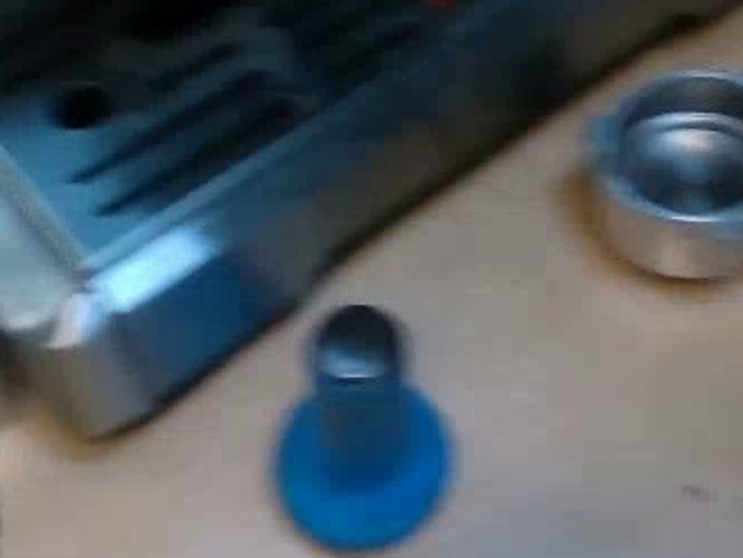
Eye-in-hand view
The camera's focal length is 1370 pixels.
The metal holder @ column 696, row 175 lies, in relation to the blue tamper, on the right side of it in the image.
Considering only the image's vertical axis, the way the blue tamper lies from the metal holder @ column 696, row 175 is down.
